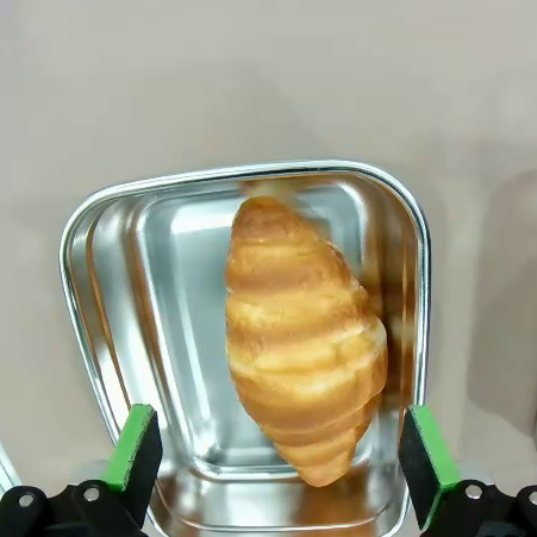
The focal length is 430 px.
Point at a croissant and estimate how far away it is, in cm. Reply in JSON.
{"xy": [303, 345], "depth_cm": 16.2}
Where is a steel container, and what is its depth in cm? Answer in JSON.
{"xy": [118, 299], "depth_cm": 17.7}
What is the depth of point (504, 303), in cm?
19.7
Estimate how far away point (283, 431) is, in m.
0.18
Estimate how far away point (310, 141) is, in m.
0.17
